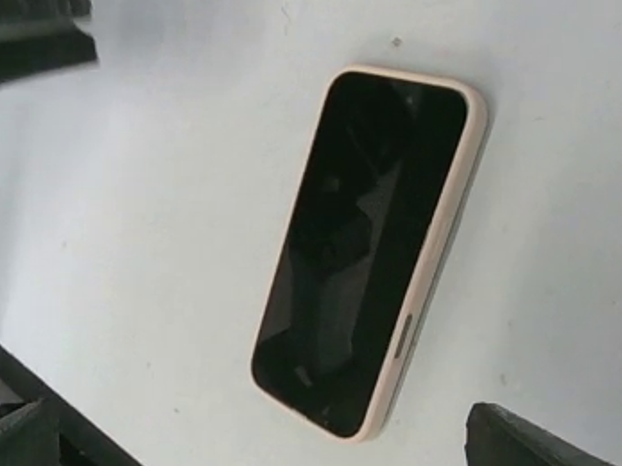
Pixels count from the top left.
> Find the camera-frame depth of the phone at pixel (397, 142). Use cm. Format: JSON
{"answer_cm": 27.6}
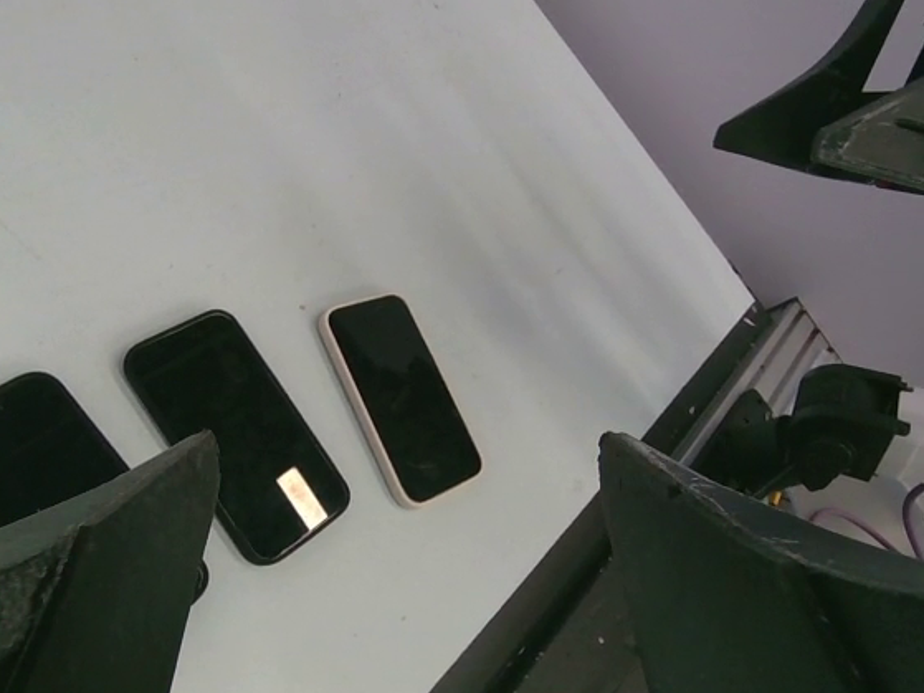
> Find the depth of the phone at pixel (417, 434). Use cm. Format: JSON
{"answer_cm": 44.5}
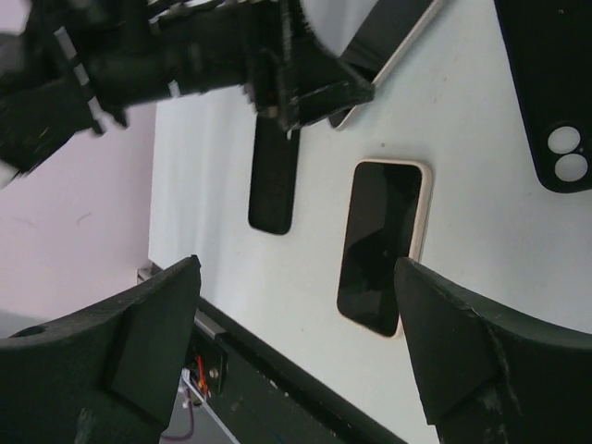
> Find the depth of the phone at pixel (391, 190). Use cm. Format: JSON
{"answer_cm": 30.1}
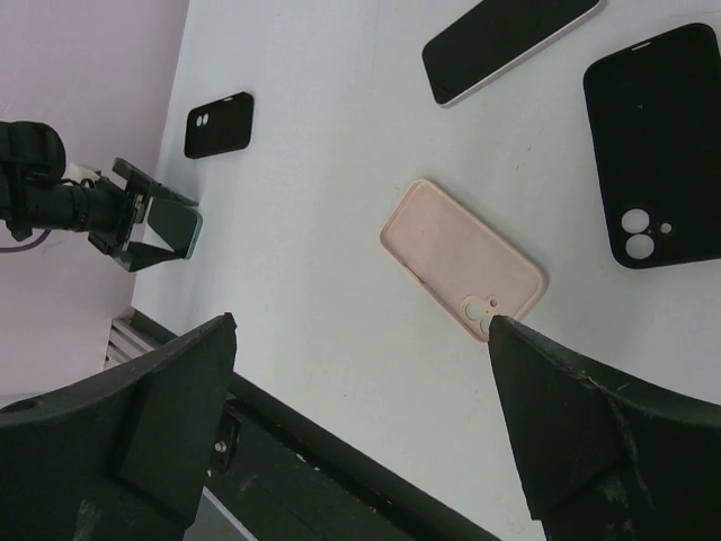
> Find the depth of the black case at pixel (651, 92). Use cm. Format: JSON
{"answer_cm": 29.1}
